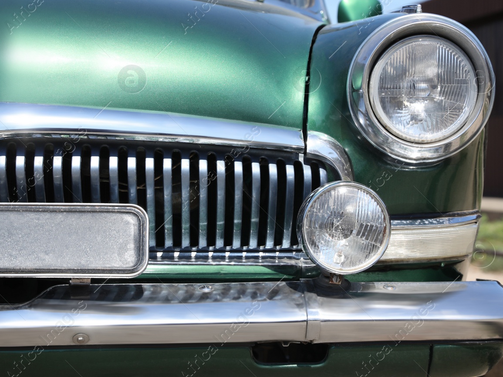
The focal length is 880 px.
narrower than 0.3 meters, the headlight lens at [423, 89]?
yes

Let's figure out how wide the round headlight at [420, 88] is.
Probably around 0.24 meters.

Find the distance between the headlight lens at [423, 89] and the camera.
It's about 1.43 meters away.

